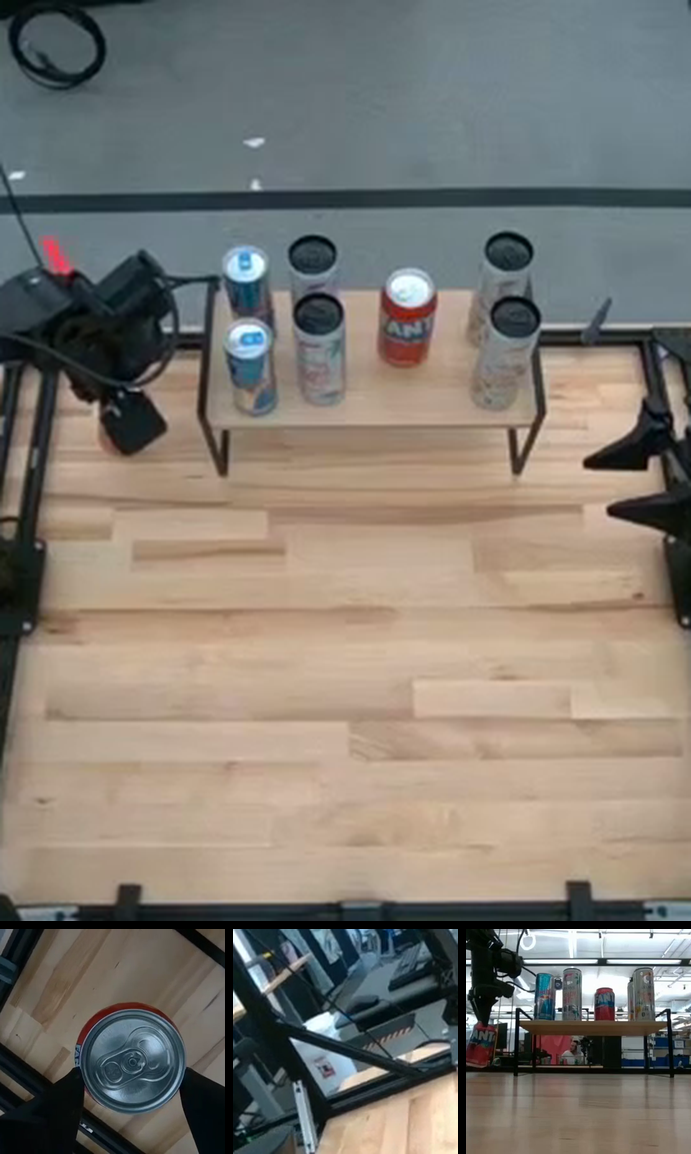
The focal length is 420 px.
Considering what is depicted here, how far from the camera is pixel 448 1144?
1.980 ft

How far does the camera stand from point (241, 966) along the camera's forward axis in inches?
31.65

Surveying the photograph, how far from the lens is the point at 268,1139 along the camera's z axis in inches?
3.71

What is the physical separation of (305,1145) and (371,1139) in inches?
6.01

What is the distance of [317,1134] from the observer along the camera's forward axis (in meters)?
0.85

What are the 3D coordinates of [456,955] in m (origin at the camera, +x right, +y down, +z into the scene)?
(0.197, -0.152, 0.728)

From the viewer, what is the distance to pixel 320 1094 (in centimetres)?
88.0

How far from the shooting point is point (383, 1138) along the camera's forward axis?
2.343 ft

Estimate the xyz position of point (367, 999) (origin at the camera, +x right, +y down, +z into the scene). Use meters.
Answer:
(0.074, -0.128, 1.311)

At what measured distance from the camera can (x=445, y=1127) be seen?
64.4 centimetres

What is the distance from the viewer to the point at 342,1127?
2.706 feet

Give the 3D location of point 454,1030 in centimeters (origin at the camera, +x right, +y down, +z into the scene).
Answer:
(24.4, -2.4, 90.3)

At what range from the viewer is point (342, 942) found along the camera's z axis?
537.9cm
